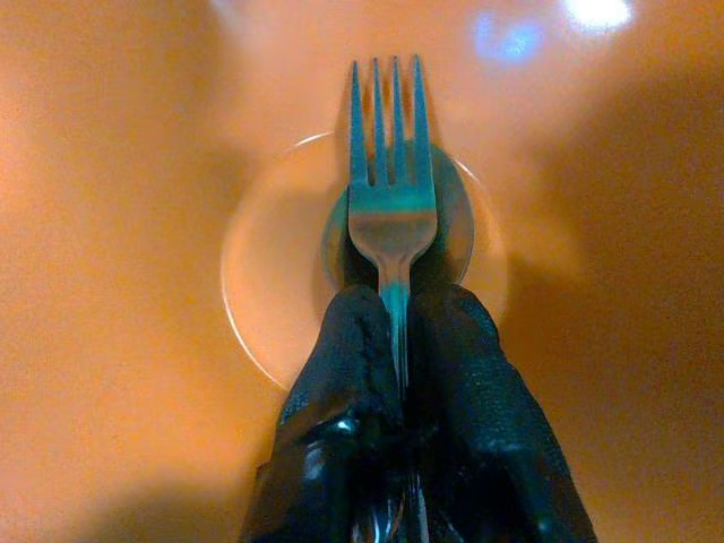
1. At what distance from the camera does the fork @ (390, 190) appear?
~0.125 metres
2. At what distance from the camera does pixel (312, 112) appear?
~0.135 metres
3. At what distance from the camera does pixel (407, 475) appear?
~0.067 metres
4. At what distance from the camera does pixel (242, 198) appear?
~0.138 metres
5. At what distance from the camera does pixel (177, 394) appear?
~0.120 metres
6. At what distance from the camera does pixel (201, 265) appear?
~0.133 metres
